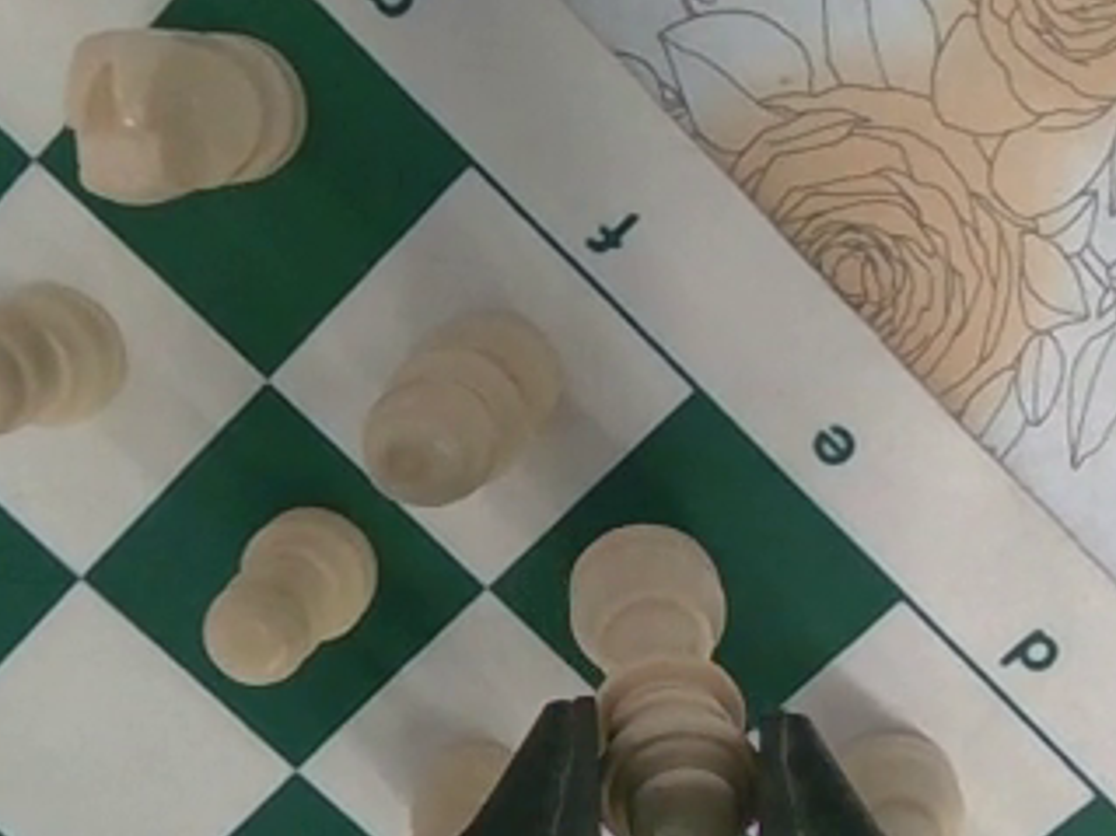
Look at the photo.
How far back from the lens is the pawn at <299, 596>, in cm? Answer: about 17.3 centimetres
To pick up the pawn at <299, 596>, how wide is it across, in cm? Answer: about 1.5 centimetres
